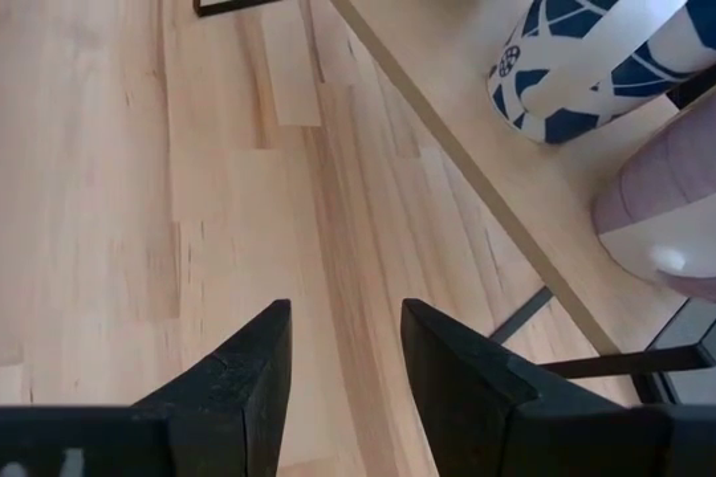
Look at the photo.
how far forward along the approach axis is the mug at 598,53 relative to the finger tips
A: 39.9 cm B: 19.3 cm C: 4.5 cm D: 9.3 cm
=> D
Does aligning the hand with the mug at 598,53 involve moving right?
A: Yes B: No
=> A
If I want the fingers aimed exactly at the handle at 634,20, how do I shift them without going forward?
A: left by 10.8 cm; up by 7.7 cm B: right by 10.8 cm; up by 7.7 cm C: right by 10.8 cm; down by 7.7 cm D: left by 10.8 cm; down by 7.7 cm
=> B
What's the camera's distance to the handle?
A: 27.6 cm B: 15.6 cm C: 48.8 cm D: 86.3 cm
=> B
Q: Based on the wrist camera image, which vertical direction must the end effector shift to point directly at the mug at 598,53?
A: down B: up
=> B
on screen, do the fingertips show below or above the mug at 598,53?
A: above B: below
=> B
